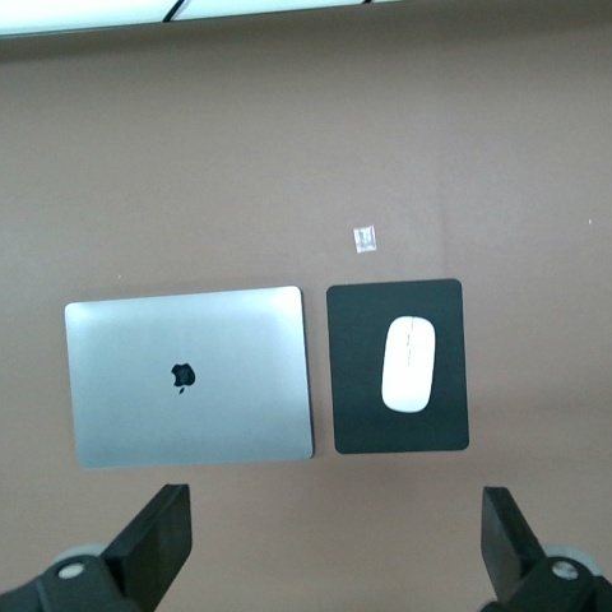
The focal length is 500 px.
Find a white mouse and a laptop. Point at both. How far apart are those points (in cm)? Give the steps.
White mouse: at (411, 334), depth: about 59.0 cm
Laptop: at (184, 379), depth: about 60.8 cm
Gap in the image plane: about 28.4 cm
Depth gap = 60.8 - 59.0 = 1.8 cm
Straight-line distance = sqrt(gap in the image plane^2 + depth gap^2) = sqrt(28.4^2 + 1.8^2) = 28.5 cm
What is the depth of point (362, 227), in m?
0.59
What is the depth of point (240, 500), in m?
0.62
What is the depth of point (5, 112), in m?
0.62
